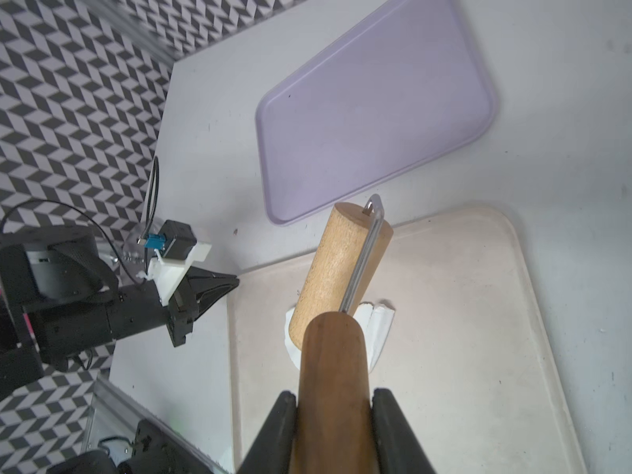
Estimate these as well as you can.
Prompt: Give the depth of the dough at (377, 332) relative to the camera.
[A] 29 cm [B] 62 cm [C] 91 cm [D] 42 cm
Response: A

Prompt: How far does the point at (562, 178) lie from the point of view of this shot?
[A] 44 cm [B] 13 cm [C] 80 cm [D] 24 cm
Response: D

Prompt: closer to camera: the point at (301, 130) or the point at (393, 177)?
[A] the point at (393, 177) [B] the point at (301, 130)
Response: A

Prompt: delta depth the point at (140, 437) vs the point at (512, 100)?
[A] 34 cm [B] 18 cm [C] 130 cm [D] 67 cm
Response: B

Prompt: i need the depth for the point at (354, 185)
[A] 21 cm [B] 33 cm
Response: B

